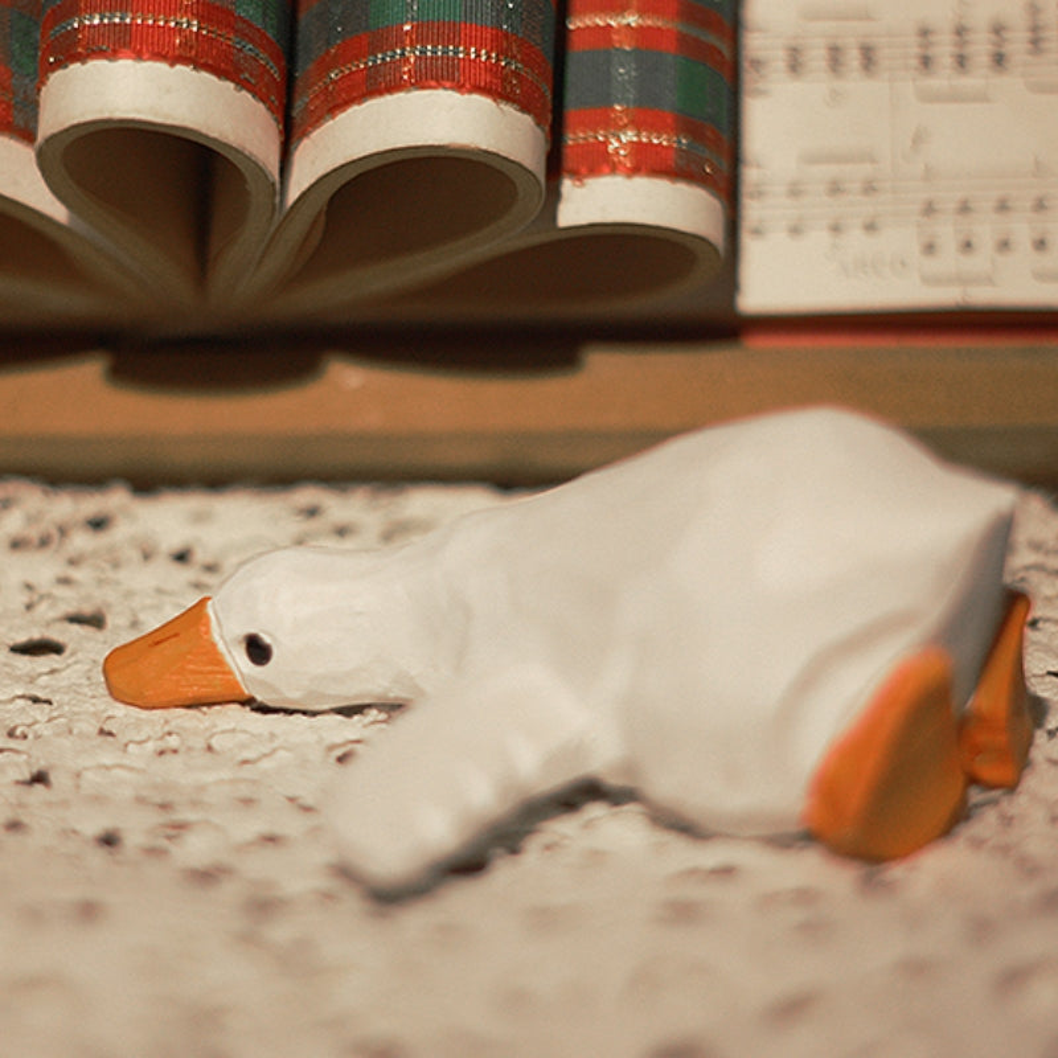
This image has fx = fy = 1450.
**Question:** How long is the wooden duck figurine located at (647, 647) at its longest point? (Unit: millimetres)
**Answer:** 95 millimetres.

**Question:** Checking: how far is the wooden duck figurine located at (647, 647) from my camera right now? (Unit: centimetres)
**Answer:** 15.1 centimetres.

